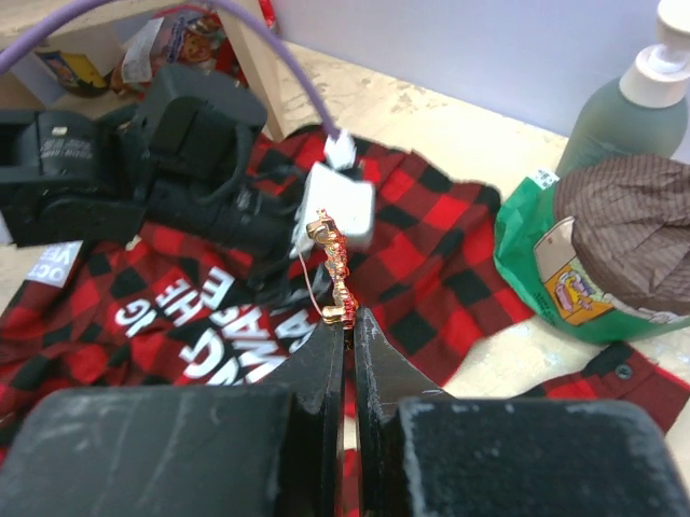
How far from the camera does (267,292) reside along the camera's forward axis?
1.238 ft

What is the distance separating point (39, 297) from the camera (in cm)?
47.4

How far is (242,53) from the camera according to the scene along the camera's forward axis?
0.446m

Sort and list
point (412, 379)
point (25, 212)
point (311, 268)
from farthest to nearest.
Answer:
point (311, 268), point (25, 212), point (412, 379)

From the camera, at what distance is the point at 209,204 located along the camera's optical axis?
303mm

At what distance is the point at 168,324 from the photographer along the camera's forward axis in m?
0.432

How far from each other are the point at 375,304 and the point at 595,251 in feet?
0.648

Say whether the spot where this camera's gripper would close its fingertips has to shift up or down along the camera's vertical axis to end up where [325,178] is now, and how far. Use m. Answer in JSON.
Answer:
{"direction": "up", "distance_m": 0.078}

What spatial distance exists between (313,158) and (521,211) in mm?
259

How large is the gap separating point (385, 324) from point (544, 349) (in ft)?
0.498

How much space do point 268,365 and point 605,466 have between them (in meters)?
0.355

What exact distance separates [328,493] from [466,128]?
1.729ft

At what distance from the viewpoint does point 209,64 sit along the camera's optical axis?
23.00 inches

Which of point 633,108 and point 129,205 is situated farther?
point 633,108

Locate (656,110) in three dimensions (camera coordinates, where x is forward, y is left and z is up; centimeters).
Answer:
(33.4, -24.2, 12.4)

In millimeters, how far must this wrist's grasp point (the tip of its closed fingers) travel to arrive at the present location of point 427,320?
284

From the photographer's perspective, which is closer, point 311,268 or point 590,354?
point 311,268

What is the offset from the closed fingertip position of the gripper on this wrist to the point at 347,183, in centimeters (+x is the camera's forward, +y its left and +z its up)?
(14.4, 0.3, 7.4)

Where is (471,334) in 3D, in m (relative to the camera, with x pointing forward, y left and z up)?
(0.407, -0.114, -0.067)

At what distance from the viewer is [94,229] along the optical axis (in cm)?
26.9

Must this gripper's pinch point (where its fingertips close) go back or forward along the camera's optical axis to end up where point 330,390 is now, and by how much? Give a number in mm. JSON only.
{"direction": "back", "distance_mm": 73}

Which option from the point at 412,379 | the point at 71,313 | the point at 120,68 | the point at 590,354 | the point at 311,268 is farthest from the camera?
the point at 120,68

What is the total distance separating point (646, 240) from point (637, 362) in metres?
0.114

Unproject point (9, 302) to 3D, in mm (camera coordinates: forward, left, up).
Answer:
(510, 420, -45)

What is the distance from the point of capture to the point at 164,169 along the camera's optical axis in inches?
10.93

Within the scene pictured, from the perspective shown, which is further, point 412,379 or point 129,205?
point 129,205

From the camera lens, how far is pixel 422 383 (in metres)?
0.081
